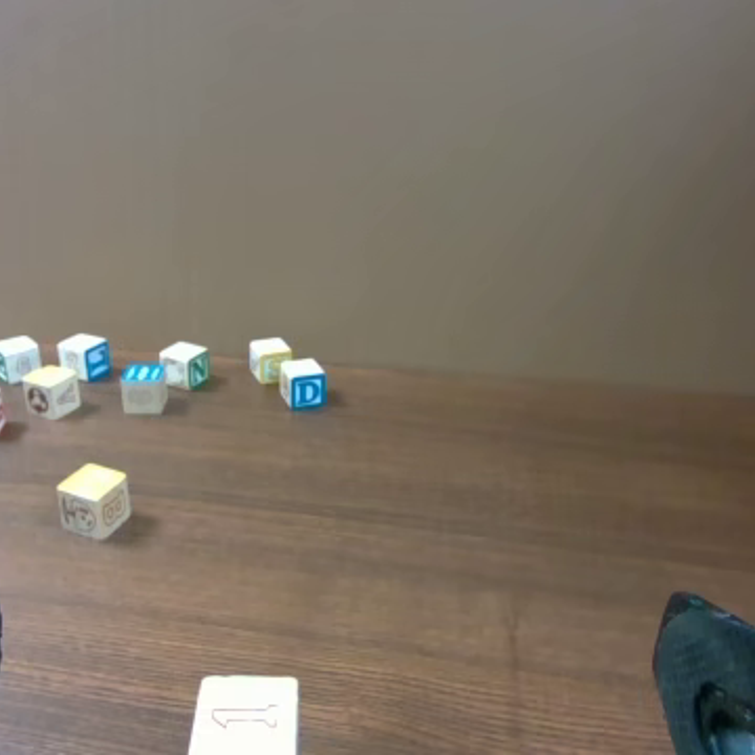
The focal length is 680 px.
- fingertips → the pale cube at [95, 489]: 33.2 centimetres
